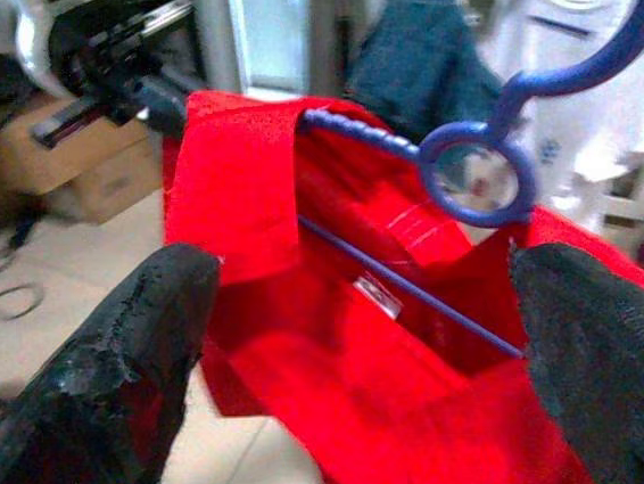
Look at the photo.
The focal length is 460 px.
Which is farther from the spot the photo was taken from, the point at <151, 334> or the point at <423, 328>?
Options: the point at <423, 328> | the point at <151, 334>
the point at <423, 328>
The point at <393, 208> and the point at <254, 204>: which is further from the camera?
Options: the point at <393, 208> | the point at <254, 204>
the point at <393, 208>
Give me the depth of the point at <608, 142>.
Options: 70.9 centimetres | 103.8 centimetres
70.9 centimetres
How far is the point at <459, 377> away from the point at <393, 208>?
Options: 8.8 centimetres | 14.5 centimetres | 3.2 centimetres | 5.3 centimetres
8.8 centimetres
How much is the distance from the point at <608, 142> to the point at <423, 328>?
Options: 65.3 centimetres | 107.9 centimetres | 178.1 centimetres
65.3 centimetres
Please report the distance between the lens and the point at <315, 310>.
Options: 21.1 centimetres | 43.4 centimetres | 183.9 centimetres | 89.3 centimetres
21.1 centimetres
